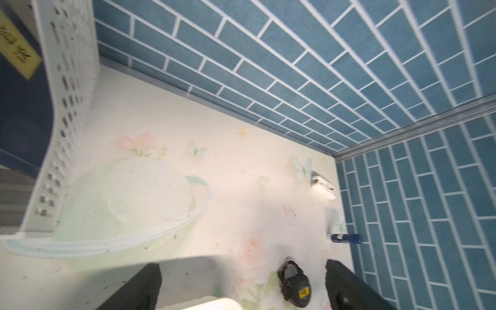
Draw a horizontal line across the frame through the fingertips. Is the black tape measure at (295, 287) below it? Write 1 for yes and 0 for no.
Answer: 1
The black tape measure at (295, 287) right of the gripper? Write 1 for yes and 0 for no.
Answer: 1
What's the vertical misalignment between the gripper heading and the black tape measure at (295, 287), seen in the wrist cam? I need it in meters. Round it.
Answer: 0.32 down
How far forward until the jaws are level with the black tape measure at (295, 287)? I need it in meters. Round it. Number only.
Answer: 0.17
